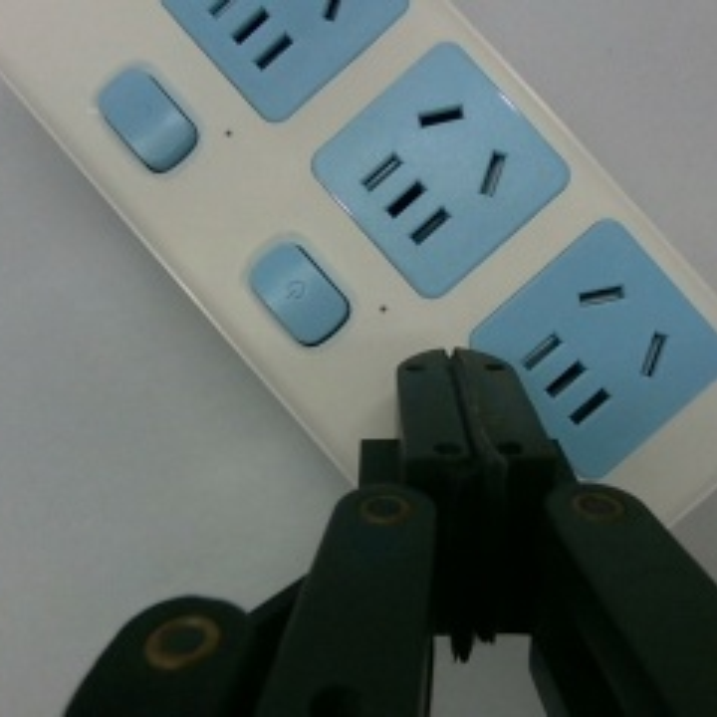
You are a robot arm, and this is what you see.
- What's the biggest dimension of the blue switch at 144,115 in inches?
- Approximately 0.8 in.
- Would a 0.9 in slot accommodate the blue switch at 144,115 widthwise? Answer yes or no.
- Yes.
